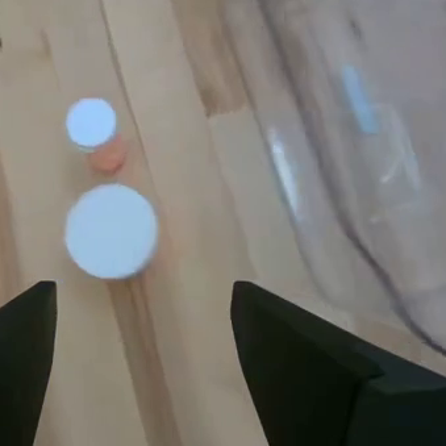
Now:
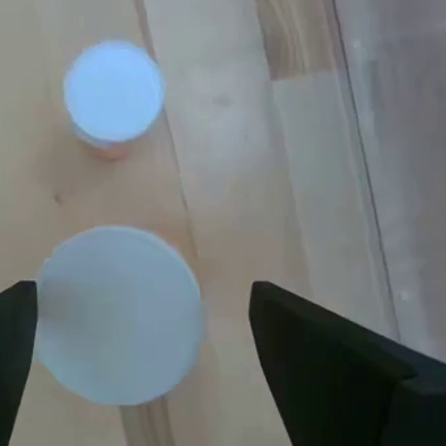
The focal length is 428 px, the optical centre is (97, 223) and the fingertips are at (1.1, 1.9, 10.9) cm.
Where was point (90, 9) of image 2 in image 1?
[90, 84]
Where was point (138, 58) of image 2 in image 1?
[104, 103]
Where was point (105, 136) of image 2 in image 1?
[89, 144]
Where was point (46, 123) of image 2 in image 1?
[66, 152]
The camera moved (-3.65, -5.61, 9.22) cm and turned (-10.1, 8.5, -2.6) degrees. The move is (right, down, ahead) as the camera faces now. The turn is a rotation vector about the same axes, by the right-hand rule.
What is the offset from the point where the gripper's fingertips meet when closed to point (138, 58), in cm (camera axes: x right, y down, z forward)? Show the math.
Same point in image 1: (104, 103)
Lens distortion: small
Corrected for the turn = (104, 103) rotated by (10.1, -8.5, 2.6) degrees = (46, 14)
Disparity in x = 46 - 138 = -92 px
Pixels from centre = 46 - 97 = -51 px
Depth = (focal length * move right - pixels from centre * move ahead) / disparity = (428 * (-3.65) - (-51) * 9.22) / (-92) = (-1562.2 - (-470.22)) / (-92) = -1091.98 / (-92) = 11.9 cm
Right of the camera = (x - centre x) * depth / focal length = (138 - 97) * 11.9 / 428 = 1.1 cm
Down from the camera = (y - centre y) * depth / focal length = (58 - 223) * 11.9 / 428 = -4.6 cm
Offset = (right, down, depth) - fingertips = (1.1, -4.6, 11.9) - (1.1, 1.9, 10.9) = (0.0, -6.5, 1.0) cm
If I closed now, would that point be between the fingertips? no
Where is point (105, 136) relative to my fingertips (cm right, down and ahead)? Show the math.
Same point in image 1: (89, 144)
Lens distortion: small
Corrected for the turn = (89, 144) rotated by (10.1, -8.5, 2.6) degrees = (28, 59)
Disparity in x = 28 - 105 = -77 px
Pixels from centre = 28 - 97 = -69 px
Depth = (focal length * move right - pixels from centre * move ahead) / disparity = (428 * (-3.65) - (-69) * 9.22) / (-77) = (-1562.2 - (-636.18)) / (-77) = -926.02 / (-77) = 12.0 cm
Right of the camera = (x - centre x) * depth / focal length = (105 - 97) * 12.0 / 428 = 0.2 cm
Down from the camera = (y - centre y) * depth / focal length = (136 - 223) * 12.0 / 428 = -2.4 cm
Offset = (right, down, depth) - fingertips = (0.2, -2.4, 12.0) - (1.1, 1.9, 10.9) = (-0.9, -4.3, 1.1) cm
If I closed now, would that point be between the fingertips? no
